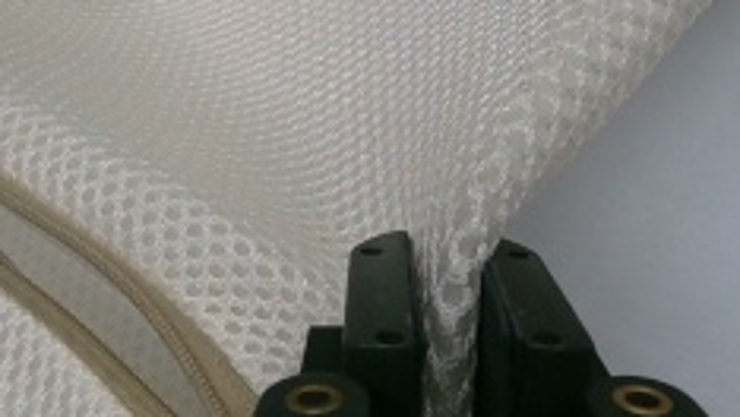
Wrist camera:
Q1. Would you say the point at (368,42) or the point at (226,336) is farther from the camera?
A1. the point at (368,42)

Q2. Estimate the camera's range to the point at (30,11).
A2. 200 mm

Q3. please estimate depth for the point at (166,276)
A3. 116 mm

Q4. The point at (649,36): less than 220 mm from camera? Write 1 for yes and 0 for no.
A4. 1

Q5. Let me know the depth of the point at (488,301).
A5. 89 mm

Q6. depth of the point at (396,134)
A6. 163 mm

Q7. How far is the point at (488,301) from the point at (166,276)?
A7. 57 mm

